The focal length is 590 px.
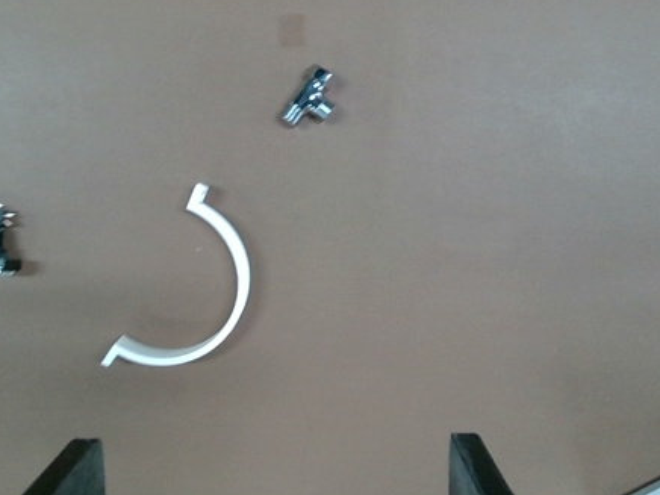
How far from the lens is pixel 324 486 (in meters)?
0.59

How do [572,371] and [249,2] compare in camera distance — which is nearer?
[249,2]

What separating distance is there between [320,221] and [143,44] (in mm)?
235

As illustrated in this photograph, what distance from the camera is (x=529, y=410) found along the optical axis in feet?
1.94

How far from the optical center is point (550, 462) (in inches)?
23.51

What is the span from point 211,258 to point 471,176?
0.858 feet

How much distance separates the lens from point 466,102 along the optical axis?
1.817ft

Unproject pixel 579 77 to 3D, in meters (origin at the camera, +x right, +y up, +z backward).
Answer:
(0.236, 0.161, -0.554)

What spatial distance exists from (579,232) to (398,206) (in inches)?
6.97

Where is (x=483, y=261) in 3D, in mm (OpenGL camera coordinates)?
(148, -13, -572)

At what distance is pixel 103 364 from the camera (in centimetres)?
56.9

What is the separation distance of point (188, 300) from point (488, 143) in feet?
1.07

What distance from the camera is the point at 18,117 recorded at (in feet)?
1.78

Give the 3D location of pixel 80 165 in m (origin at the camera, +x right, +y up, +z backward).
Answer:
(-0.237, 0.078, -0.549)

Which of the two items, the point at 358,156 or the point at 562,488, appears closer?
the point at 358,156

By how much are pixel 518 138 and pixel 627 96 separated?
0.11 meters

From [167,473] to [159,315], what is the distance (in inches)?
6.30

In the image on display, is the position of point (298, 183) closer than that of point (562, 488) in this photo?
Yes

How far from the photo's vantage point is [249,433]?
585 mm

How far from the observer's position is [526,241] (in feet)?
1.87

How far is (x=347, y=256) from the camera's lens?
567mm
